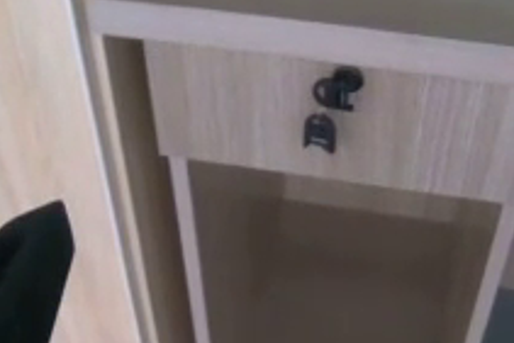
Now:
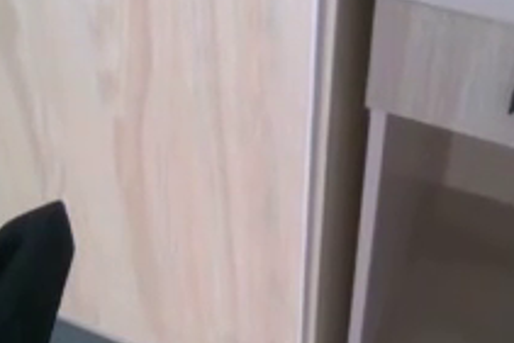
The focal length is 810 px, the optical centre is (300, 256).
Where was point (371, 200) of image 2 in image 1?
[191, 246]
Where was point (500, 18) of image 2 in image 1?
[275, 51]
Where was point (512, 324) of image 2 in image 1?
[372, 333]
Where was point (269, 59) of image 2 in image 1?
[44, 120]
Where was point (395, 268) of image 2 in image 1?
[243, 299]
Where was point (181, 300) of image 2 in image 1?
out of view
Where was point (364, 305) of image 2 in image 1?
out of view
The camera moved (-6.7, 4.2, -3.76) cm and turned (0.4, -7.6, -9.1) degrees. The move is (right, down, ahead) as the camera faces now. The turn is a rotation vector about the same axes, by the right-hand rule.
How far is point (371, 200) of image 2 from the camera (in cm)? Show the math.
In image 1: (191, 246)
Lens distortion: small
Corrected for the turn = (191, 246) rotated by (-0.4, 7.6, 9.1) degrees = (301, 243)
Shift in x = 301 - 371 = -70 px
Pixels from centre = 301 - 300 = 1 px
Depth = (focal length · move right - pixels from centre · move ahead) / shift = (810 · (-6.7) - 1 · (-3.76)) / (-70) = (-5427 - (-3.76)) / (-70) = -5423.24 / (-70) = 77.5 cm
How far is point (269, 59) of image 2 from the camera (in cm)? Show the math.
In image 1: (44, 120)
Lens distortion: small
Corrected for the turn = (44, 120) rotated by (-0.4, 7.6, 9.1) degrees = (181, 101)
Shift in x = 181 - 269 = -88 px
Pixels from centre = 181 - 300 = -119 px
Depth = (focal length · move right - pixels from centre · move ahead) / shift = (810 · (-6.7) - (-119) · (-3.76)) / (-88) = (-5427 - 447.44) / (-88) = -5874.44 / (-88) = 66.8 cm
